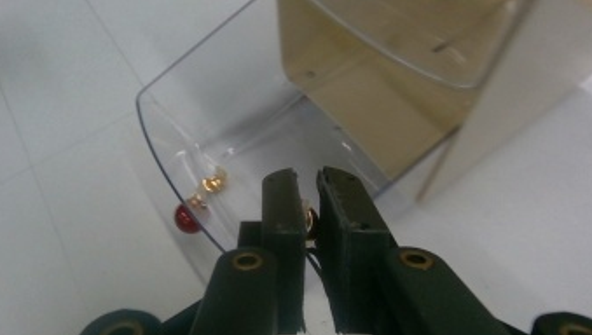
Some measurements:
How far does the camera sit from the spot at pixel (82, 173)?
(a) 5.7 cm (b) 23.9 cm (c) 14.8 cm (d) 9.2 cm
=> b
How far does the camera sit from the spot at pixel (371, 67)?
(a) 24.8 cm (b) 47.2 cm
=> a
How far does the camera sit from the spot at pixel (493, 250)?
(a) 7.0 cm (b) 11.9 cm (c) 34.7 cm (d) 20.4 cm
=> d
How far does the camera sit from the spot at pixel (589, 222)?
(a) 21.0 cm (b) 14.8 cm
=> a
